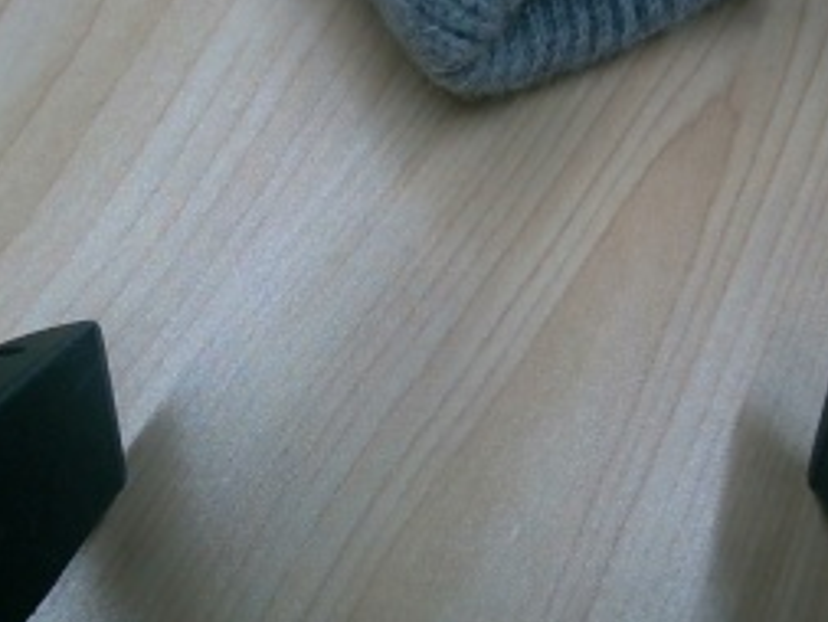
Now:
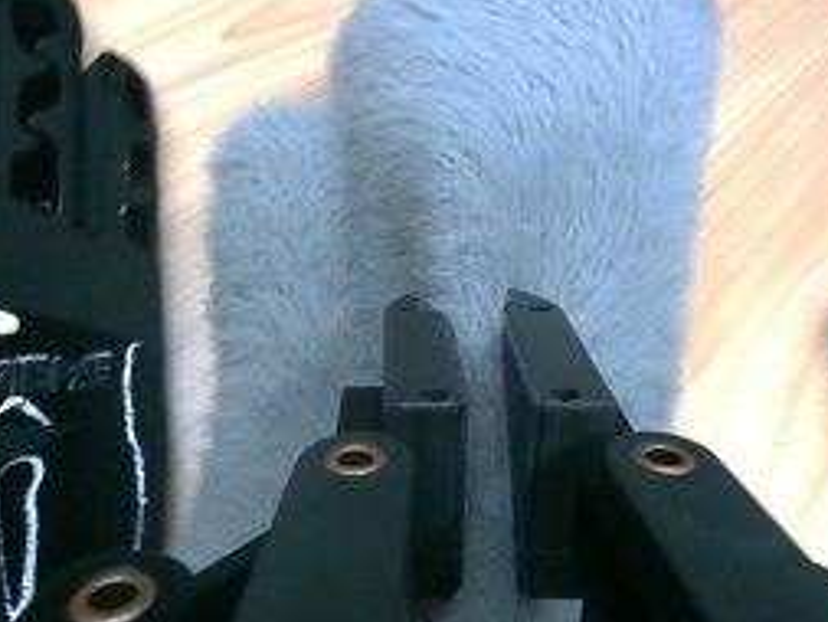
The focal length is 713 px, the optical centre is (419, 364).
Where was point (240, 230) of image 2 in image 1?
out of view
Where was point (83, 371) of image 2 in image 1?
out of view
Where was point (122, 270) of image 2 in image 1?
out of view
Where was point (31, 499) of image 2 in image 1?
out of view
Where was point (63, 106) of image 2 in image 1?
out of view
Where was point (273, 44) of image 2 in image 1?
out of view
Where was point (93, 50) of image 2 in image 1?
out of view
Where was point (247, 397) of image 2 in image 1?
out of view
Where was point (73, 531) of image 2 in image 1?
out of view
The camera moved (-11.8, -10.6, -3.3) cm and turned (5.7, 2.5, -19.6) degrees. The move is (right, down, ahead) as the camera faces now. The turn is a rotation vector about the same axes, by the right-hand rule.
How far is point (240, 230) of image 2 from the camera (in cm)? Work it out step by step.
Match in image 1: out of view, so can't triangulate
Estimated depth ≈ 16.1 cm
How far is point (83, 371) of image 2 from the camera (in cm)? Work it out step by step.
Match in image 1: out of view, so can't triangulate
Estimated depth ≈ 14.2 cm
